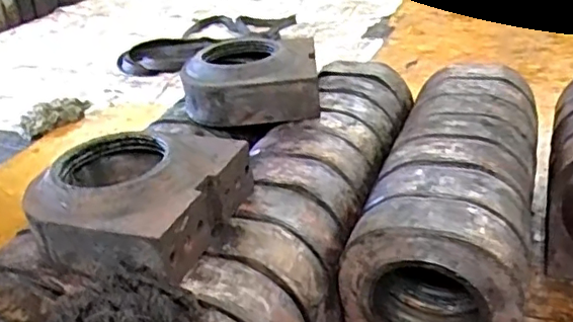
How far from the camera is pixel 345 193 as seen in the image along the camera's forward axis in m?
1.114

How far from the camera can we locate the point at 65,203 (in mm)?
890

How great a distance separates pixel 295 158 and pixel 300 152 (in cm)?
2.0

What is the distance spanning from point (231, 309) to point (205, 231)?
15.0 cm

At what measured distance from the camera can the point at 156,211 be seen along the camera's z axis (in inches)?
34.00

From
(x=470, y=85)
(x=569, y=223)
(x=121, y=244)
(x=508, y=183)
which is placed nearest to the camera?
(x=121, y=244)

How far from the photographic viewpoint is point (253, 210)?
103.3 cm

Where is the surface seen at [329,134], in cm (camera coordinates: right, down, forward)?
(8.9, -5.5, 125.2)

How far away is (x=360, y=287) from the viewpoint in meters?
0.978

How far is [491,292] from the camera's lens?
0.900 m

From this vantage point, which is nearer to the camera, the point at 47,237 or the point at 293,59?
the point at 47,237

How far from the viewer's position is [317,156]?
3.841ft

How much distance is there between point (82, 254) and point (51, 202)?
0.320 feet

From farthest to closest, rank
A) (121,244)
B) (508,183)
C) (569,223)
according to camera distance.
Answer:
1. (569,223)
2. (508,183)
3. (121,244)

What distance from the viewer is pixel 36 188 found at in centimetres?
94.9

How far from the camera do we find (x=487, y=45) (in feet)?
8.401

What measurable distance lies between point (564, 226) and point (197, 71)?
2.688 feet

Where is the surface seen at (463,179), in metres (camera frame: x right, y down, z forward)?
(0.298, 0.032, 1.023)

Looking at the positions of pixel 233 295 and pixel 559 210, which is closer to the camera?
pixel 233 295

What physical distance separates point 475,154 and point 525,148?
0.152 metres

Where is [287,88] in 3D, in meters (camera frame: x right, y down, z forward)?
(0.001, -0.152, 1.274)

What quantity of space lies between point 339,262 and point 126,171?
1.364ft

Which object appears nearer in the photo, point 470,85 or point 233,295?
point 233,295
